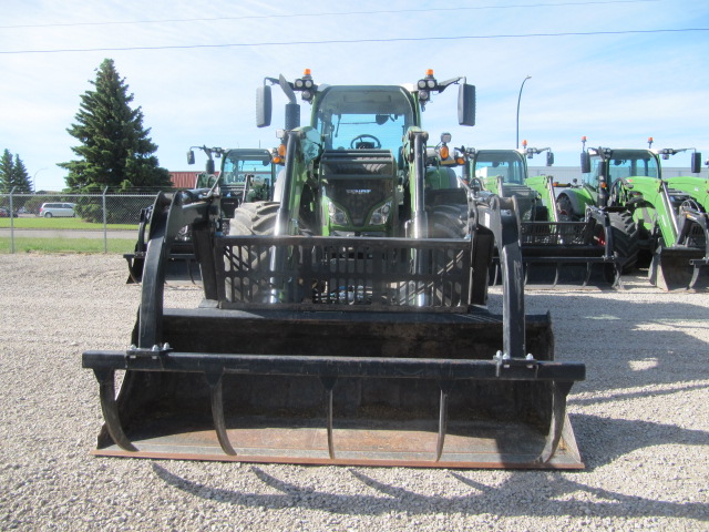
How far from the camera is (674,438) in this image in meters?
3.47

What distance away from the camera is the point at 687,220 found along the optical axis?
387 inches

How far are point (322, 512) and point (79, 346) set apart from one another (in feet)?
12.3

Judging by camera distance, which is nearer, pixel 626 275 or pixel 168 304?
pixel 168 304

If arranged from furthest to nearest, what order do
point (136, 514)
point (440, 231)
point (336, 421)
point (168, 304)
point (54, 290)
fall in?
point (54, 290), point (168, 304), point (440, 231), point (336, 421), point (136, 514)

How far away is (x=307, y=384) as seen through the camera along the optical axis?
11.9 ft

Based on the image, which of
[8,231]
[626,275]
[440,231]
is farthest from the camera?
[8,231]

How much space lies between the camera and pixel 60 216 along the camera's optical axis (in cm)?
4022

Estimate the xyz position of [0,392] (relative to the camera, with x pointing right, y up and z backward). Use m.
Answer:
(-2.59, -0.93, -4.16)

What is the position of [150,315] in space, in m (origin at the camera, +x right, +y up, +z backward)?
(-1.10, -0.26, -3.05)

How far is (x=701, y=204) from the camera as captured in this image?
1109 cm

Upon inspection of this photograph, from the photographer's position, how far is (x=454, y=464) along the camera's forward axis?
3.02m

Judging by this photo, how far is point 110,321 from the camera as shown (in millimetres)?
6672

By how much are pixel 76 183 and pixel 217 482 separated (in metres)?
34.8

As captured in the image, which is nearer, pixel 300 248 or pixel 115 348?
pixel 300 248

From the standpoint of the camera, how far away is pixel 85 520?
2.57 meters

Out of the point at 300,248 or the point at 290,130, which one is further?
the point at 290,130

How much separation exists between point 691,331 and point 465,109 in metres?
3.69

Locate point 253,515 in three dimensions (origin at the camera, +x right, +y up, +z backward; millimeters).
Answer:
(-471, -1160, -2639)

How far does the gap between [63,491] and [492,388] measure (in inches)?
96.5

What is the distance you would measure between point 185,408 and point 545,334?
2.30 meters

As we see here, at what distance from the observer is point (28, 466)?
3.05 metres

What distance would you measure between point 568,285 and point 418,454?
281 inches
